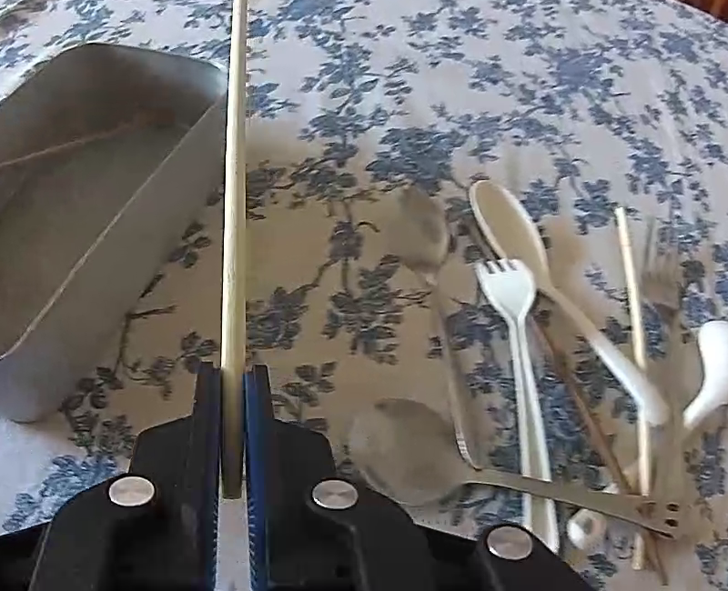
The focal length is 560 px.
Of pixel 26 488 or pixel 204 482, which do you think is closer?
pixel 204 482

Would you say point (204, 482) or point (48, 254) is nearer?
point (204, 482)

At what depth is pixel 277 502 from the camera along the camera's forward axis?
82mm

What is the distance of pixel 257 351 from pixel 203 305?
35 millimetres

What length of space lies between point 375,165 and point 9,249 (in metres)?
0.21

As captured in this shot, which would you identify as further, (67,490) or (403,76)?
(403,76)

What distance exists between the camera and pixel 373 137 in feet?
1.10

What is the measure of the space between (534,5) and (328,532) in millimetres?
541

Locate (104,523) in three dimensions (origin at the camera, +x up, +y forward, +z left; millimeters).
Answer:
(-33, 68, 34)

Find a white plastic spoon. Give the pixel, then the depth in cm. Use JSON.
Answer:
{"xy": [518, 224], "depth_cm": 29.3}

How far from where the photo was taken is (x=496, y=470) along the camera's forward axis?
221 mm

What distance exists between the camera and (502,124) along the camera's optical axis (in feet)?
1.18

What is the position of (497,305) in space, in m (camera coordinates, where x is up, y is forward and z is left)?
(-0.005, 0.249, -0.061)

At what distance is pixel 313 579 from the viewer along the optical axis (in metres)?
0.07

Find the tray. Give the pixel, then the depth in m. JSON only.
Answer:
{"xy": [108, 269], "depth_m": 0.215}

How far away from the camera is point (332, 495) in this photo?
3.24 inches

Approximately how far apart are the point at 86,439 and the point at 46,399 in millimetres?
24

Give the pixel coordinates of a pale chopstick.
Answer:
[236, 196]

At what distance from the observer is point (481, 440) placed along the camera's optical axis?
23.3cm

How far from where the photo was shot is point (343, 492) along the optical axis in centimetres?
8.4
